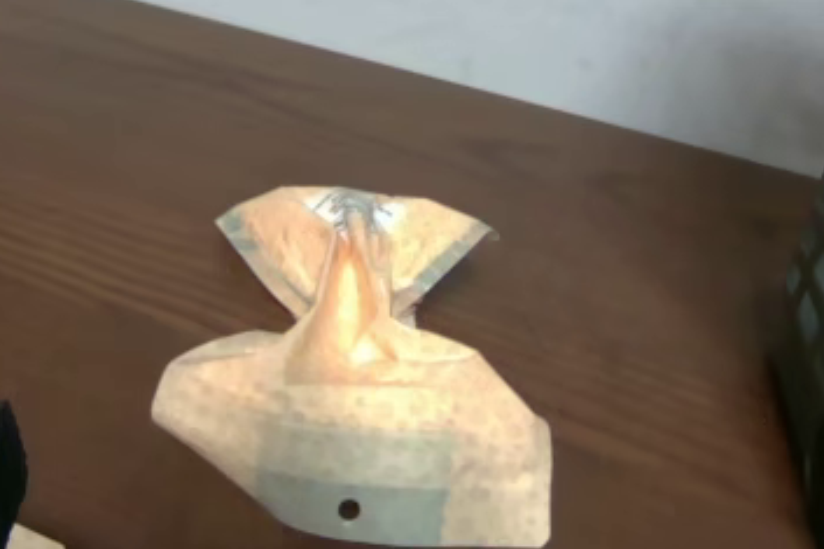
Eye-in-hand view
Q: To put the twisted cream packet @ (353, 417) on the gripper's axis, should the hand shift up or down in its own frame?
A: It's down.
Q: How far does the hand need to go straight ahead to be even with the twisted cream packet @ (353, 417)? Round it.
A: Close to 13 centimeters.
